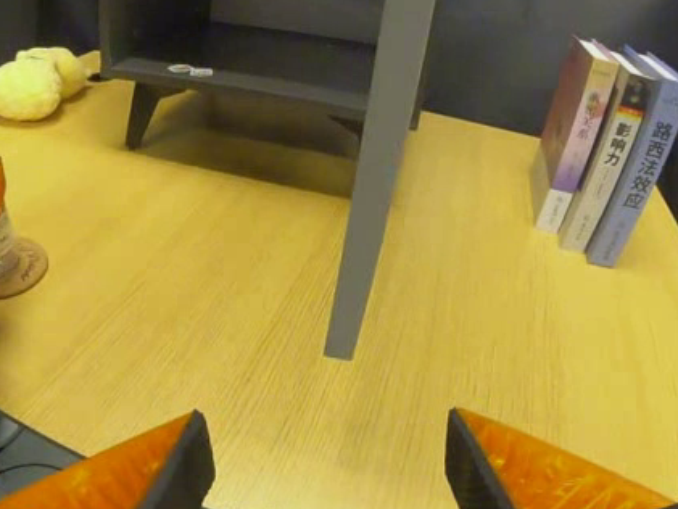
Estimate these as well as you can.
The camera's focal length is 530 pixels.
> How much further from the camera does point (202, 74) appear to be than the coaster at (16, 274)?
105 mm
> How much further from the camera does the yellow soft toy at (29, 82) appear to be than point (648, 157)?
115 mm
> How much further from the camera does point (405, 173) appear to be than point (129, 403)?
302 mm
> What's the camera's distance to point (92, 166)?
542 mm
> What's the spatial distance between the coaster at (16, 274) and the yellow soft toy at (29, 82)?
346 mm
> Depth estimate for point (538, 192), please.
600 mm
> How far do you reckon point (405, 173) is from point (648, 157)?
295 mm
